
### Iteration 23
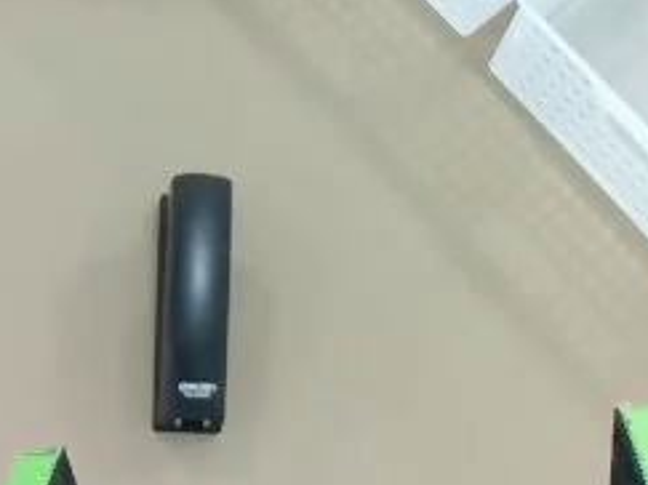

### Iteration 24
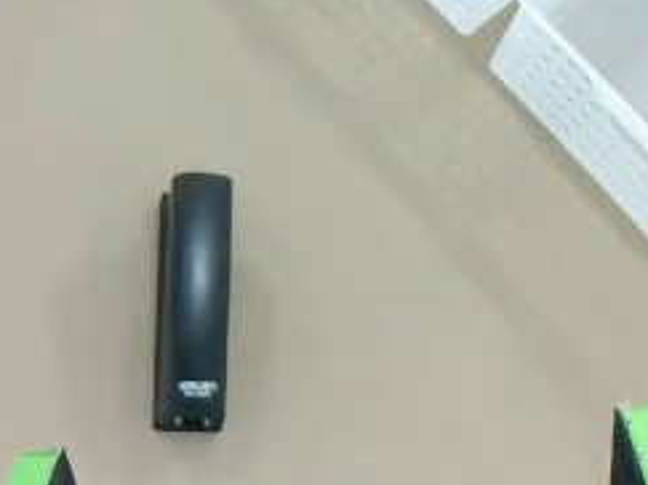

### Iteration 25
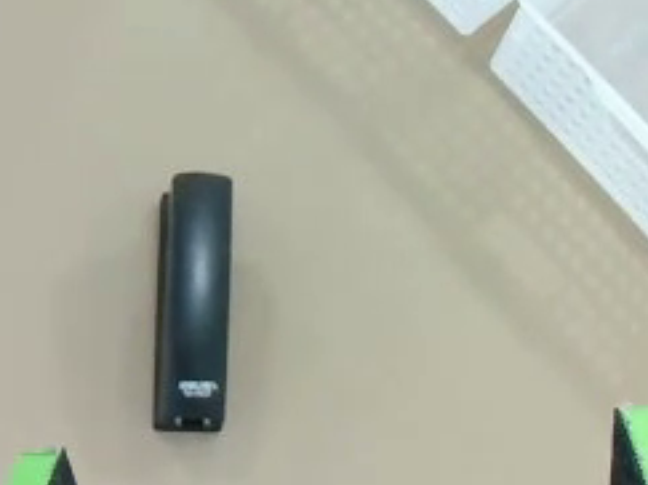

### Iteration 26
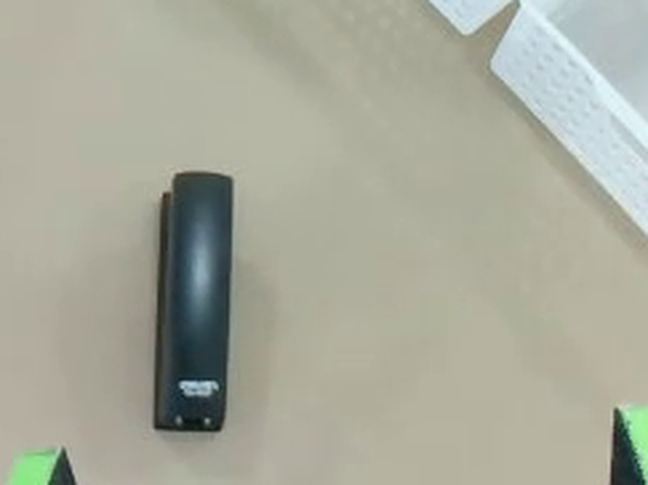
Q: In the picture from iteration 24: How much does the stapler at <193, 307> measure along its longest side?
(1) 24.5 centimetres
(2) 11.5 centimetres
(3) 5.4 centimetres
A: 2

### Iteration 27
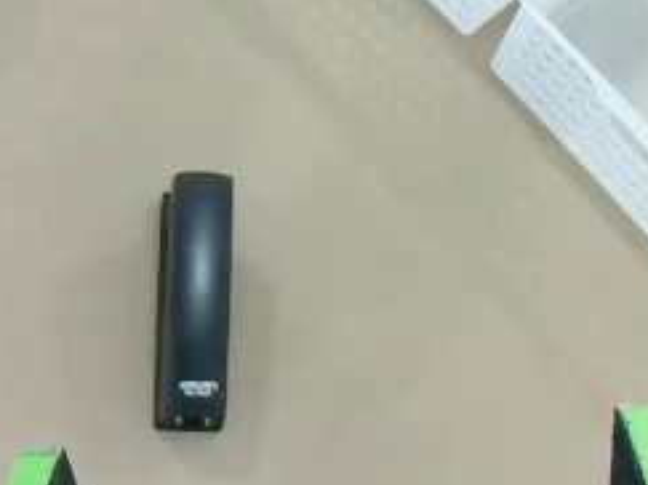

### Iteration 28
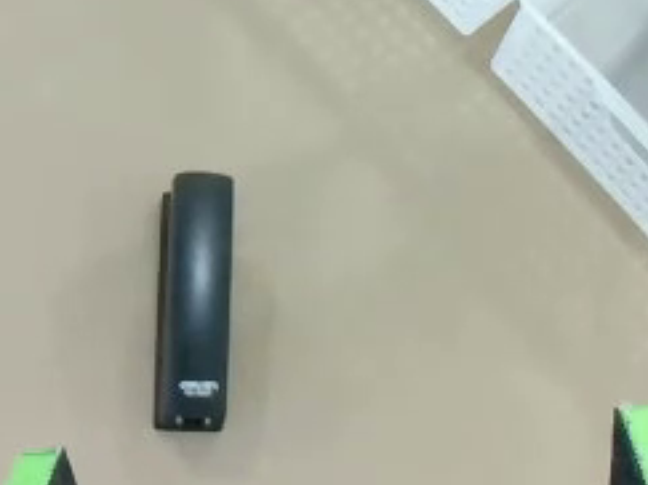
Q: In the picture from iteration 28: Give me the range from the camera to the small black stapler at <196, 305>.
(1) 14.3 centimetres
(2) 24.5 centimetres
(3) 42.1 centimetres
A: 3
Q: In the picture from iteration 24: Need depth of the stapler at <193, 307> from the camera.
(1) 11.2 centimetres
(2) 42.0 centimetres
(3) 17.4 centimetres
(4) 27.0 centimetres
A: 2
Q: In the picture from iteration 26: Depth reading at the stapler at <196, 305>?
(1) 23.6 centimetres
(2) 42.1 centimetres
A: 2
